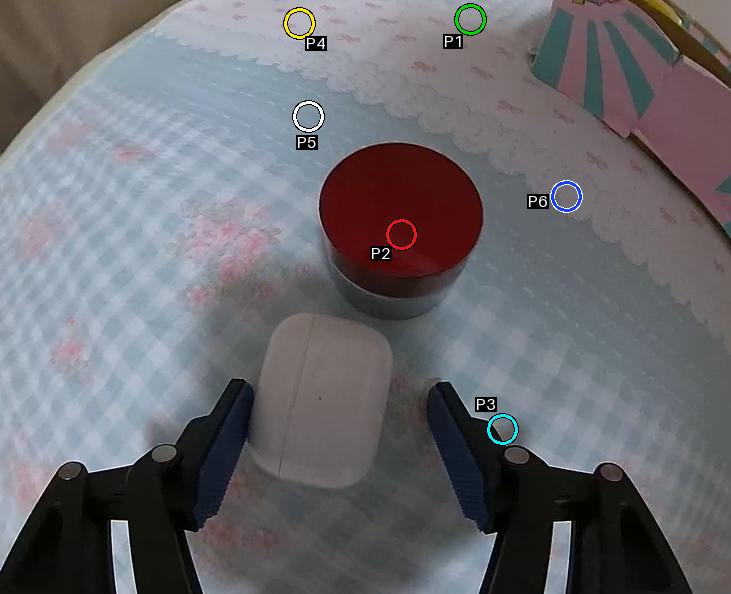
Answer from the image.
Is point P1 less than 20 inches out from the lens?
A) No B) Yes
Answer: B
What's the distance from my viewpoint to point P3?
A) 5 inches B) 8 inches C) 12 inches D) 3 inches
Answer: A
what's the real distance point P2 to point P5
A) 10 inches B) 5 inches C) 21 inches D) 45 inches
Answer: B
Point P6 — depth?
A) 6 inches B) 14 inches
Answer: A
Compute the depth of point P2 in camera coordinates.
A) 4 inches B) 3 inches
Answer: A
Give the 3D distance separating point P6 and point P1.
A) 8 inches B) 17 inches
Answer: A
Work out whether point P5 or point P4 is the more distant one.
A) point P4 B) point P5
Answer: A
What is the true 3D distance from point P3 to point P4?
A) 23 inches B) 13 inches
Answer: B
